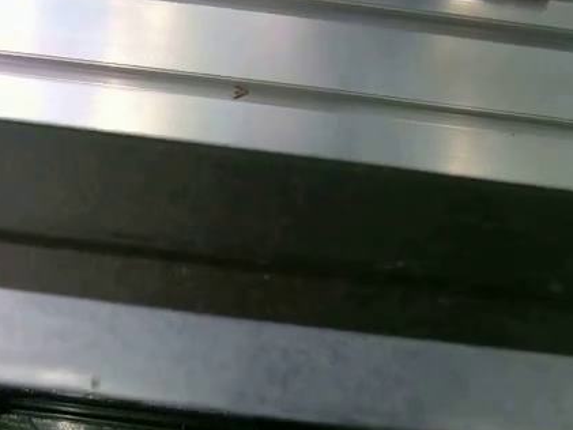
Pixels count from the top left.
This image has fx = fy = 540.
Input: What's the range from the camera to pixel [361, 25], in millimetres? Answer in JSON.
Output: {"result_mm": 236}
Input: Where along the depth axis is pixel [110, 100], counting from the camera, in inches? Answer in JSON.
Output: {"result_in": 8.7}
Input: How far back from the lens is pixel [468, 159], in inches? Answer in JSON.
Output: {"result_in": 9.1}
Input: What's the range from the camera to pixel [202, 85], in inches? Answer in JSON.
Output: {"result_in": 9.0}
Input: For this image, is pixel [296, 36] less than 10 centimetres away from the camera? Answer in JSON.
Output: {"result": false}
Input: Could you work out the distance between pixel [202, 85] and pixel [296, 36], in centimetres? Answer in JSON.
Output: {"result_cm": 4.5}
